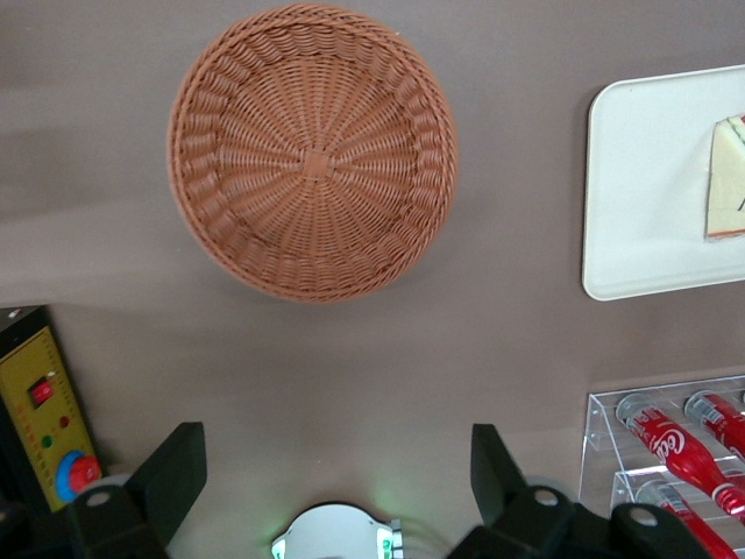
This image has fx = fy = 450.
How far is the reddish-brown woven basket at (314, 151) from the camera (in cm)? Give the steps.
Actual size ≈ 28.7 cm
Opposite edges: (168, 153), (456, 153)
Size in the image = 456 - 168 = 288 px
Depth = focal length * actual size / size in the image = 450 * 28.7 / 288 = 44.8 cm
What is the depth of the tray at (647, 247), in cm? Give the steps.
Actual size ≈ 26.6 cm
Opposite edges: (664, 76), (664, 291)
Size in the image = 291 - 76 = 215 px
Depth = focal length * actual size / size in the image = 450 * 26.6 / 215 = 55.7 cm
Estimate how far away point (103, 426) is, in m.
0.610
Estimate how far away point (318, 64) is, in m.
0.463
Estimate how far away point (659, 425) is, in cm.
59.1
